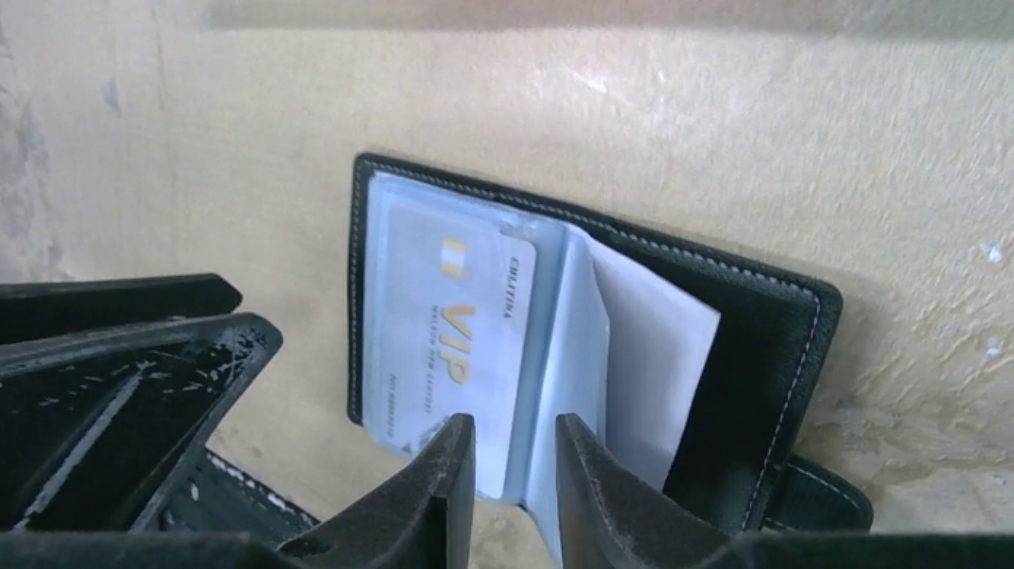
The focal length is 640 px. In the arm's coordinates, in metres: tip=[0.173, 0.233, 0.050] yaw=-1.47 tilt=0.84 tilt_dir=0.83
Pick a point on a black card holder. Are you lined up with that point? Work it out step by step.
Black card holder: pixel (743, 482)
Spot straight below the gripper: (588, 385)
Gap right in the image ≈ 0.044 m
Gap up in the image ≈ -0.016 m
Image right, in the arm's axes = (cos(yaw), sin(yaw)) = (cos(-1.47), sin(-1.47)) = (0.101, -0.995)
Image up, in the arm's axes = (-sin(yaw), cos(yaw)) = (0.995, 0.101)
Move = gap right · image right + gap up · image up = 0.044 · (0.101, -0.995) + (-0.016) · (0.995, 0.101) = (-0.011, -0.045) m
New position = tip + move = (0.173, 0.233) + (-0.011, -0.045) = (0.162, 0.188) m
Distance to move = √((-0.011)² + (-0.045)²) = 0.046 m
Lined up (within 0.02 m)? 0.046 ≥ 0.02, so no
